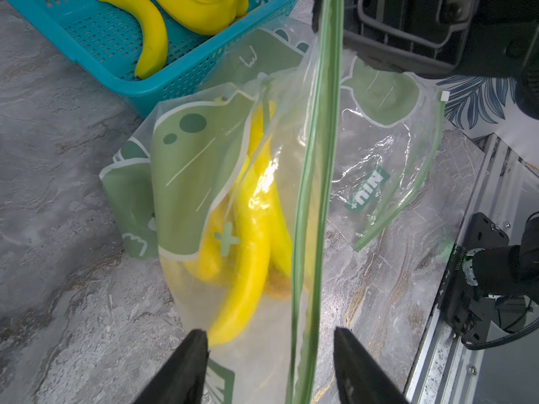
Operator: How far left or right should I steer the arm to line up with the teal basket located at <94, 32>?
(A) 9.6 inches right
(B) 9.6 inches left
Robot: (B) 9.6 inches left
Operator: the banana located at <152, 15> relative to the jaws, all three axes please
(A) 6.5 inches right, 6.1 inches up, 13.6 inches forward
(B) 6.5 inches left, 6.1 inches down, 13.6 inches forward
(C) 6.5 inches left, 6.1 inches up, 13.6 inches forward
(D) 6.5 inches right, 6.1 inches down, 13.6 inches forward
Robot: (C) 6.5 inches left, 6.1 inches up, 13.6 inches forward
Operator: Tell me how much farther the gripper must advance to line up with the teal basket.
(A) 13.2 inches
(B) 24.7 inches
Robot: (A) 13.2 inches
Operator: Teleop check: in the wrist view, should I jog up or down to line up with the teal basket, and how far?
(A) 5.4 inches down
(B) 5.4 inches up
Robot: (B) 5.4 inches up
